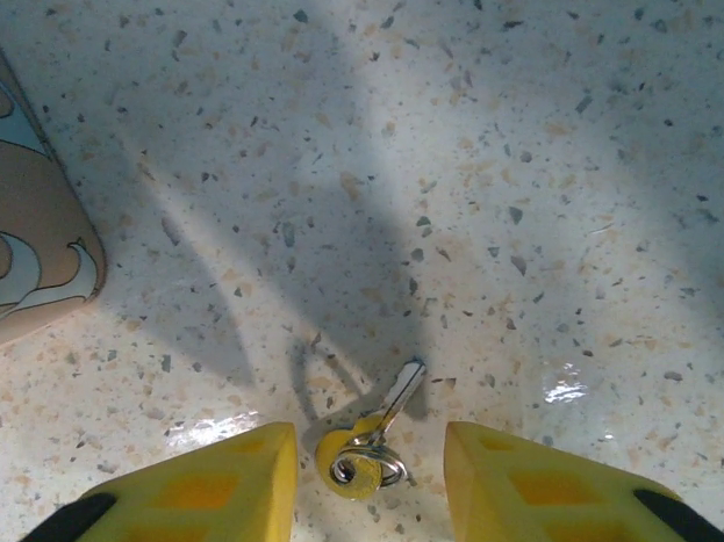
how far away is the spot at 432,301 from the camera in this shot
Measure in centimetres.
About 9.4 cm.
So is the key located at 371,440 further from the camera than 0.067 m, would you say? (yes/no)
Yes.
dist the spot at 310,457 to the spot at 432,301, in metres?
About 0.045 m.
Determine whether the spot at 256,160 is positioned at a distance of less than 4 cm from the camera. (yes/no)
No.
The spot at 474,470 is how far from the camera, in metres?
About 0.070 m.
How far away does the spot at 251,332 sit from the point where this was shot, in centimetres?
About 9.9 cm.
